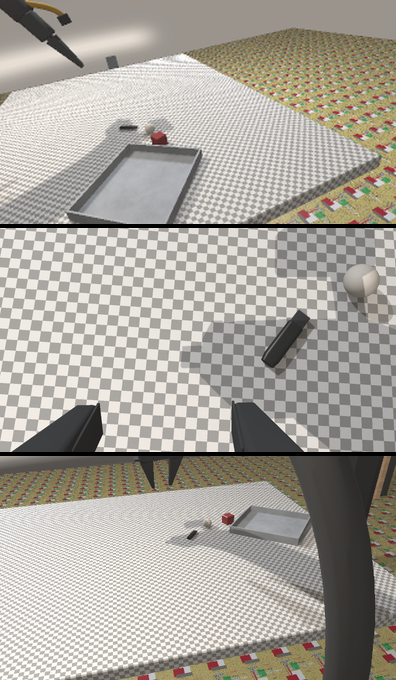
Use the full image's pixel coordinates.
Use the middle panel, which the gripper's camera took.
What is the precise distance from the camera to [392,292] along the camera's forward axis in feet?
1.03

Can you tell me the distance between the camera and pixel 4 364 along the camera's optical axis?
288 mm

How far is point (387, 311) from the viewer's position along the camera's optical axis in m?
0.31

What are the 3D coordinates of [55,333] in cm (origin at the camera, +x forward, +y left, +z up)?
(29.5, 11.6, 0.5)

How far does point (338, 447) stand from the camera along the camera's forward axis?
0.28 metres

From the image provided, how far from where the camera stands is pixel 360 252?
1.051 feet

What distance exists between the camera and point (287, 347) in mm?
292

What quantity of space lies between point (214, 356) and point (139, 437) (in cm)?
8.8

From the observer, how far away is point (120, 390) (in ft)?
0.94

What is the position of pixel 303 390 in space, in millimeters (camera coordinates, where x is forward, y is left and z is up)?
(293, -86, -41)

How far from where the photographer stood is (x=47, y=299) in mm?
301

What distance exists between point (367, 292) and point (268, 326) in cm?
8.3

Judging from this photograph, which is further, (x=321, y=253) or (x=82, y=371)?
(x=321, y=253)

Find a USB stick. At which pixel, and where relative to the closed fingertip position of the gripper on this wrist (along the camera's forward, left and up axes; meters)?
[284, 339], offset (0.189, -0.080, 0.023)

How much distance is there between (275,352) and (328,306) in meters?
0.07

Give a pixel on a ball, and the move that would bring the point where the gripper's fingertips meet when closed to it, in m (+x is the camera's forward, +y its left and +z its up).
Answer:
(360, 281), offset (0.183, -0.139, 0.069)

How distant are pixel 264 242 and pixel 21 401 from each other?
0.791 ft
